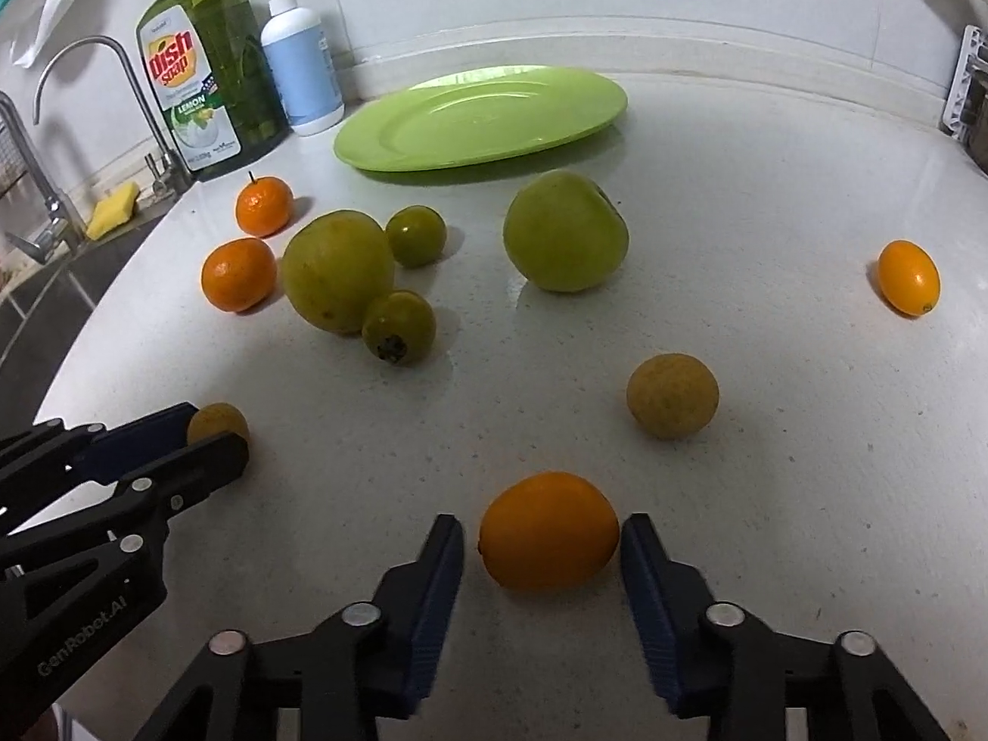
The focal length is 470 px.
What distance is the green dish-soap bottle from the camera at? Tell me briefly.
The z-distance from the camera to the green dish-soap bottle is 262 millimeters.
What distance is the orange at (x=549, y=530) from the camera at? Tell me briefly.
The z-distance from the camera to the orange at (x=549, y=530) is 108 millimeters.
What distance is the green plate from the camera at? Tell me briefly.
The z-distance from the camera to the green plate is 318 millimeters.
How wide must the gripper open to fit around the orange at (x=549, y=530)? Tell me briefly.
For the orange at (x=549, y=530), the width is 35 millimeters.
